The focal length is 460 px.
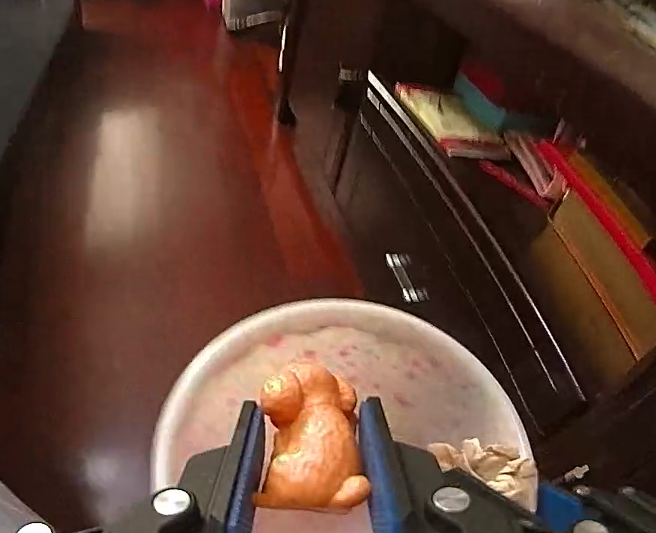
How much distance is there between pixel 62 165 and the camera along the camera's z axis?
0.978 m

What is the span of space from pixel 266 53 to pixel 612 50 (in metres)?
1.525

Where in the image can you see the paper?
(486,463)

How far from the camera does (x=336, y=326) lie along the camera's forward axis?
30.5 centimetres

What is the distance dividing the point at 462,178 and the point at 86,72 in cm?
135.2

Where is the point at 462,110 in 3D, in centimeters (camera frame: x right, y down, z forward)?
(21.3, -24.8, 68.0)

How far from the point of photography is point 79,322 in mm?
721

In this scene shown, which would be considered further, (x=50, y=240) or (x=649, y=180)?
(x=50, y=240)

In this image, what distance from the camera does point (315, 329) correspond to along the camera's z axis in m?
0.303

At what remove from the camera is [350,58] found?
0.773 metres

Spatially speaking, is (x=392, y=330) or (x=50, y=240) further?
(x=50, y=240)

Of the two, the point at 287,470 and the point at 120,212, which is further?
the point at 120,212

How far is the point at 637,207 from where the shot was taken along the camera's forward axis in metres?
0.379

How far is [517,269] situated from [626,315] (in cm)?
14.6

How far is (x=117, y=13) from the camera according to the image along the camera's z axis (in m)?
1.737

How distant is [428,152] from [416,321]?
354mm

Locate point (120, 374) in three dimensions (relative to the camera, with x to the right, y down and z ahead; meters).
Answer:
(-0.335, 0.171, 0.677)

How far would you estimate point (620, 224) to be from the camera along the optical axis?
1.278 ft

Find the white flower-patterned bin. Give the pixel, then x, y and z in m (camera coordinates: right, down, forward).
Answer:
(313,310), at (-0.009, 0.028, 0.290)
